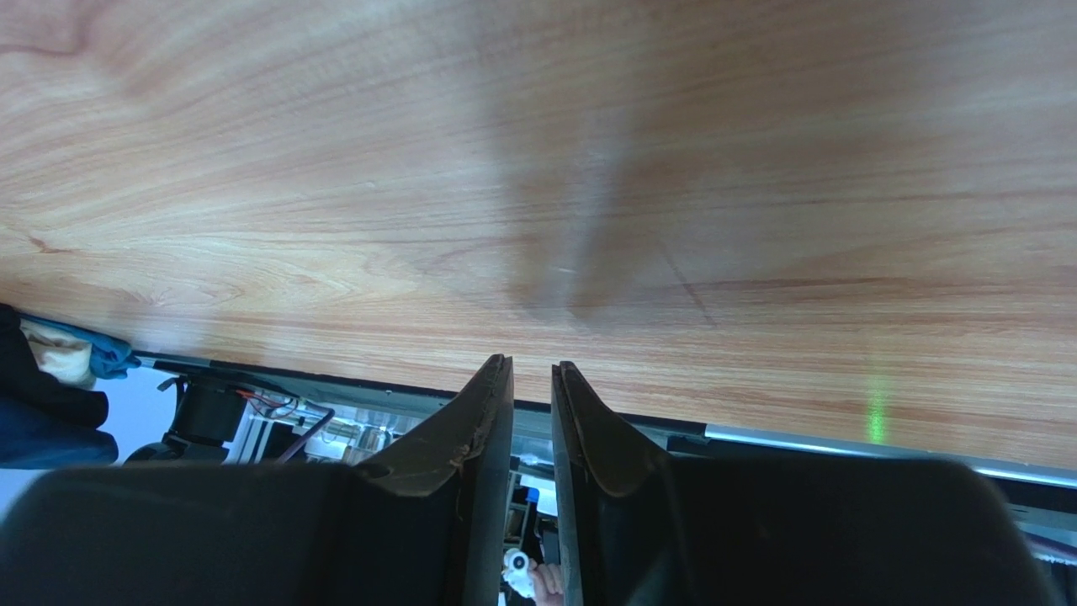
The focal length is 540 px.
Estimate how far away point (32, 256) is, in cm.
20.9
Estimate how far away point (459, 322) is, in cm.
17.0
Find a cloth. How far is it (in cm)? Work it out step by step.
Position in the image: (61, 352)
Edge pixels: (48, 373), (67, 332)
Span in pixels = sqrt((67 - 48)^2 + (373 - 332)^2) = 45 px
Physical span: about 4.0 cm
Depth = focal length * physical span / span in pixels = 540 * 4.0 / 45 = 48.0 cm
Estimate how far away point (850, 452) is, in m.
0.241
